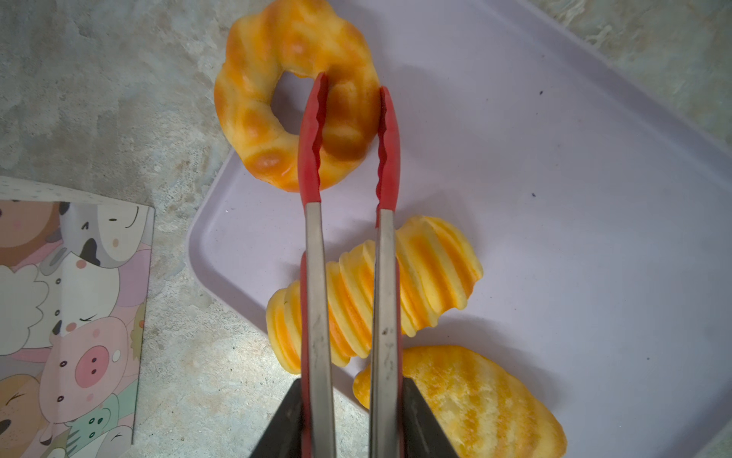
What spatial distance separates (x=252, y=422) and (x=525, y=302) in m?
0.24

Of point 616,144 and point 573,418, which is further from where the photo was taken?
point 573,418

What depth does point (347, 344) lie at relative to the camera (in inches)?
6.41

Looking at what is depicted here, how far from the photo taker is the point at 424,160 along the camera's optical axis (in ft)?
0.60

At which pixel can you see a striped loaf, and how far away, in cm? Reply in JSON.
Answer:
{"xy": [431, 270], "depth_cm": 15.1}

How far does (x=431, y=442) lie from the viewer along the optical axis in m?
0.06

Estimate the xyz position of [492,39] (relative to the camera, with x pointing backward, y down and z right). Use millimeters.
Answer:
(-170, -129, 92)

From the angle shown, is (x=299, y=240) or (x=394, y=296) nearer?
(x=394, y=296)

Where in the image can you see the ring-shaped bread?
(258,100)

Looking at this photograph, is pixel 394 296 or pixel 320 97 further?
pixel 320 97

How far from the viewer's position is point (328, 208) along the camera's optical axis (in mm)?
193

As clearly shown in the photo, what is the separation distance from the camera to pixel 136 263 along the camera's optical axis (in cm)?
20.4

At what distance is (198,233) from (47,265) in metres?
0.08

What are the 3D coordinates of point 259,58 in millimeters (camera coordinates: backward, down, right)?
(-149, -102, -54)

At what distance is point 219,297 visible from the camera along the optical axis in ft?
0.65

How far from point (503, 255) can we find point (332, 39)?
17.0 cm

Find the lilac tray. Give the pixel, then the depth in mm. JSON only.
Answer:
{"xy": [555, 199], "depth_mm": 177}

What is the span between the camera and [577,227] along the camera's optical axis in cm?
17.7

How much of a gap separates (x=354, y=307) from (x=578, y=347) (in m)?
0.17

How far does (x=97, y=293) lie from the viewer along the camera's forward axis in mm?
179
